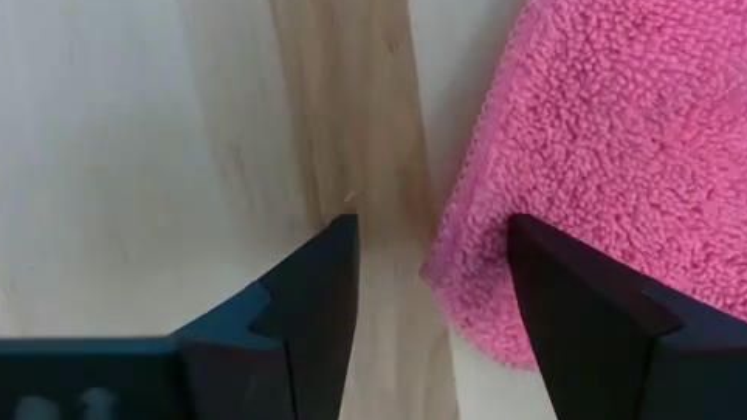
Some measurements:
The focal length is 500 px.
end effector aim correction toward the pink towel at 676,135: Right 2in, then up 1in.
